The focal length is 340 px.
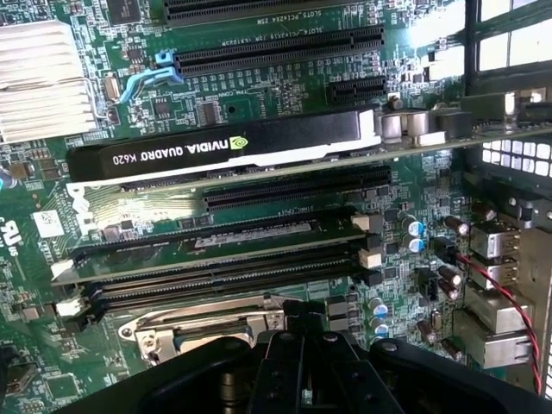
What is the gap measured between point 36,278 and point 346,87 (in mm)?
181

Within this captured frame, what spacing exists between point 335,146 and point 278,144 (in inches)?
0.64

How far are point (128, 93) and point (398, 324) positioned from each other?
18.5cm

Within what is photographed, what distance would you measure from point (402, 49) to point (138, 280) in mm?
171

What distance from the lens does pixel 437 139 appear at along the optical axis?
3.77 inches

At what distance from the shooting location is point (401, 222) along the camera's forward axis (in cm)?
18.0

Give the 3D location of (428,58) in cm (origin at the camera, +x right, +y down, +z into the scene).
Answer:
(7.1, -7.1, 15.6)

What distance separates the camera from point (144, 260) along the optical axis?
0.149 metres

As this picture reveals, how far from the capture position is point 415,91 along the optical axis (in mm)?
161

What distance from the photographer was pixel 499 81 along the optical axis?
13.9 centimetres

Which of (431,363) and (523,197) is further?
(523,197)

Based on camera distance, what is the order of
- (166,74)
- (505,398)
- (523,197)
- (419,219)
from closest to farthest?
1. (505,398)
2. (166,74)
3. (523,197)
4. (419,219)

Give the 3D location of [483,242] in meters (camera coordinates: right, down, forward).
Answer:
(0.107, 0.017, 0.174)

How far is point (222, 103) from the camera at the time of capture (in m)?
0.156

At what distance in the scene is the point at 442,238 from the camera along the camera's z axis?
7.15 inches

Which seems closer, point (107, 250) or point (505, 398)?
point (505, 398)

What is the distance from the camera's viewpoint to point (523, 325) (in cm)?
17.0

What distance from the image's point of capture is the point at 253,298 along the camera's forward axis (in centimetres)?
18.6

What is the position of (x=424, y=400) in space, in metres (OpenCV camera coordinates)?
(0.040, 0.051, 0.090)

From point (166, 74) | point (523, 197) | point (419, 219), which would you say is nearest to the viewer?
point (166, 74)

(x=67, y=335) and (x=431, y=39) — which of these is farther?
(x=67, y=335)

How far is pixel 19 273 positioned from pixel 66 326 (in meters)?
0.040

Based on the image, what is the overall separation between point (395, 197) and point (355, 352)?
95mm
